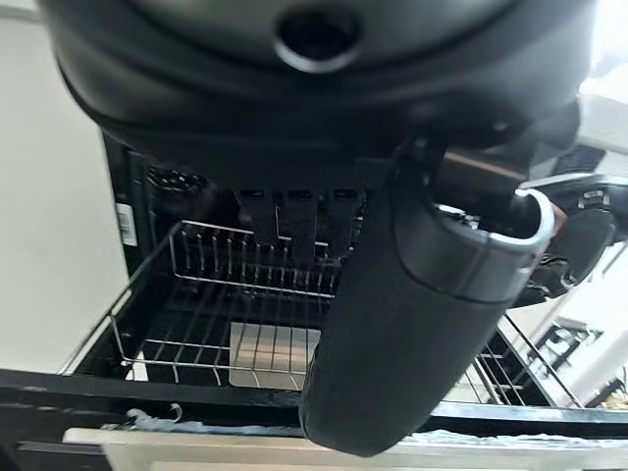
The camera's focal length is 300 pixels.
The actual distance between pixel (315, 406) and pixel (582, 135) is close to 44.1 centimeters.
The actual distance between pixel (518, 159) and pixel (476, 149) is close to 0.9 centimeters.
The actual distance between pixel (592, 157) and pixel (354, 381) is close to 47.0 centimeters.
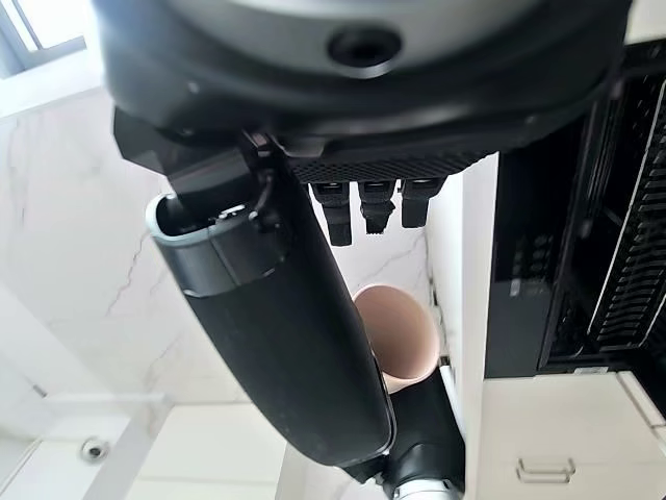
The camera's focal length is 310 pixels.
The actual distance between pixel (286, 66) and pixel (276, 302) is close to 4.6 centimeters.
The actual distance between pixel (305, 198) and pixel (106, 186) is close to 99.6 centimeters.
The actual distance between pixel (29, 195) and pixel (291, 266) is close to 119.3 centimeters.
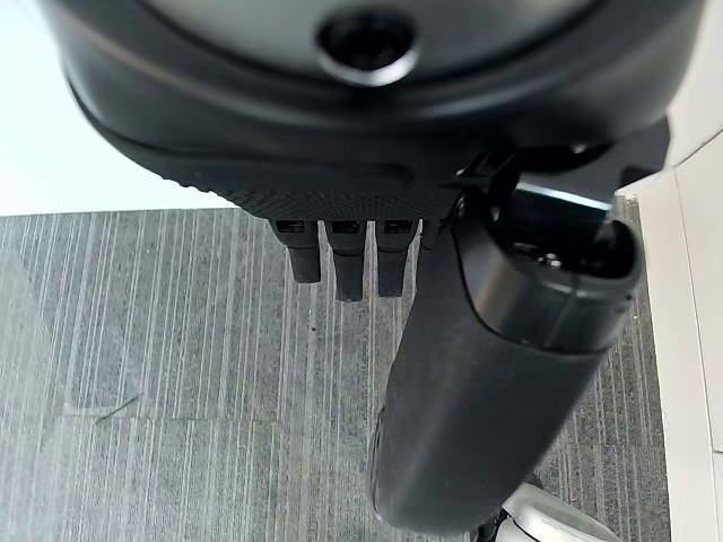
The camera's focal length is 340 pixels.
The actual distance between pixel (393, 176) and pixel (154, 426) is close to 63.6 centimeters.
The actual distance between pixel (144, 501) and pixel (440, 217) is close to 69.0 centimeters.
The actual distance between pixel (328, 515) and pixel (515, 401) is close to 57.1 centimeters.
